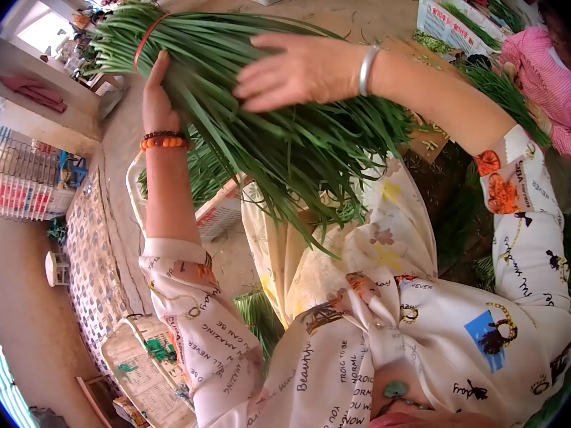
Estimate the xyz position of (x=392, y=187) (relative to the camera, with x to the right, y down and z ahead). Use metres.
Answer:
(0.224, -0.056, 0.415)

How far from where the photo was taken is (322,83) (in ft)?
0.541

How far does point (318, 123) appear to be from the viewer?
0.240 meters

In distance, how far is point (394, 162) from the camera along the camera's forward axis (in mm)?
458

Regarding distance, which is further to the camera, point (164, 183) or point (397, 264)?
point (397, 264)

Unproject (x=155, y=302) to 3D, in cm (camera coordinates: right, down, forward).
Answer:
(-15.3, 10.5, 21.1)

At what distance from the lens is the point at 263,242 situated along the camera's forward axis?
0.510 metres

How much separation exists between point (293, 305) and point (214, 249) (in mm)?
757

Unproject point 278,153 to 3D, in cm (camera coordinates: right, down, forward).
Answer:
(-0.8, -7.4, 26.4)

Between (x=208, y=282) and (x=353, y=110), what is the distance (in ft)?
0.852

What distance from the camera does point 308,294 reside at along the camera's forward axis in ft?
1.188

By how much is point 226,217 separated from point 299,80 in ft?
2.601

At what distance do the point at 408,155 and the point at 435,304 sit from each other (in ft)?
2.864

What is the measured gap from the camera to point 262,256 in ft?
1.656

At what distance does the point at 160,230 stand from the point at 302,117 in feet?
0.674

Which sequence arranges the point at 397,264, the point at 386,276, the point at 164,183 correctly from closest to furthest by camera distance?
the point at 164,183, the point at 386,276, the point at 397,264

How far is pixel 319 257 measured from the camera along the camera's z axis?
404 millimetres

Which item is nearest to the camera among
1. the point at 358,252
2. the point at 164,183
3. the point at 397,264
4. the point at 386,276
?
the point at 164,183

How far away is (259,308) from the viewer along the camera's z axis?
33.14 inches

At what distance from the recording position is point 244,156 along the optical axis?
0.237 metres

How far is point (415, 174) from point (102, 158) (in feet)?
8.563

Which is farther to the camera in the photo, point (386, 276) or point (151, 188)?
point (386, 276)
